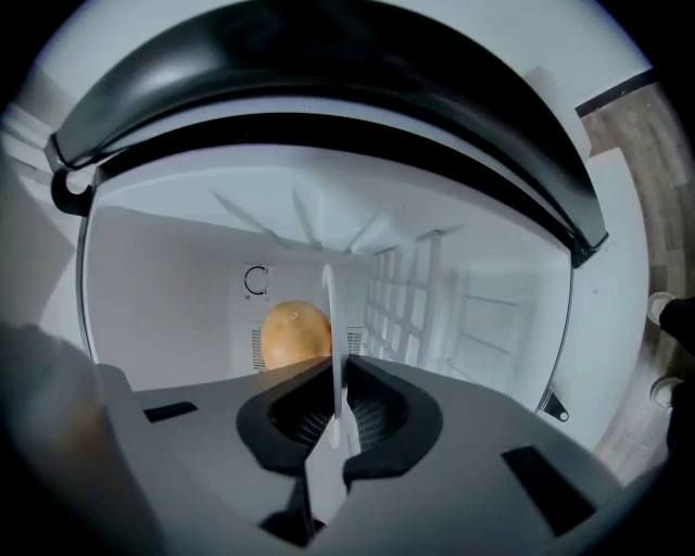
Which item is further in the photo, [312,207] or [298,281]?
[298,281]

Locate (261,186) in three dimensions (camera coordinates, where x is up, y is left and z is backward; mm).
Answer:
(37, 35, -58)

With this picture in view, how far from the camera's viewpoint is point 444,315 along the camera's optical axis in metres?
0.264

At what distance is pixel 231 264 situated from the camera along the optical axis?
0.226m

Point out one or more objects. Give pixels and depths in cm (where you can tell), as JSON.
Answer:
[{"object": "bun", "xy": [292, 336], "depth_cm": 10.9}, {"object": "plate", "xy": [337, 339]}, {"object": "white wire shelf", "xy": [407, 299]}]

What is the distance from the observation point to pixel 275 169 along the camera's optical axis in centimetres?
4.9

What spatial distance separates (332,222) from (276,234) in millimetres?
61

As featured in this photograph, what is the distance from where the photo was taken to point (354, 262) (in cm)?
25.2

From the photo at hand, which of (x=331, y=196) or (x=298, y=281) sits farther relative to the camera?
(x=298, y=281)

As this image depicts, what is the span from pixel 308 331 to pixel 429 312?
3.38 inches

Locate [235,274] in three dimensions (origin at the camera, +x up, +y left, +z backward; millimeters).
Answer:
(1, 176, -230)

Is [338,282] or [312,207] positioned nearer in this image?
[312,207]

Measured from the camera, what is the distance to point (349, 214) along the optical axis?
0.287 ft

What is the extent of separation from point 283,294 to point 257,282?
0.046 m

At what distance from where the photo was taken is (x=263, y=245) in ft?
0.751

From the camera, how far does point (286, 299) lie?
24.6 cm

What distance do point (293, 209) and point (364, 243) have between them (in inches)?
3.46

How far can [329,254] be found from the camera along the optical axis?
0.810ft
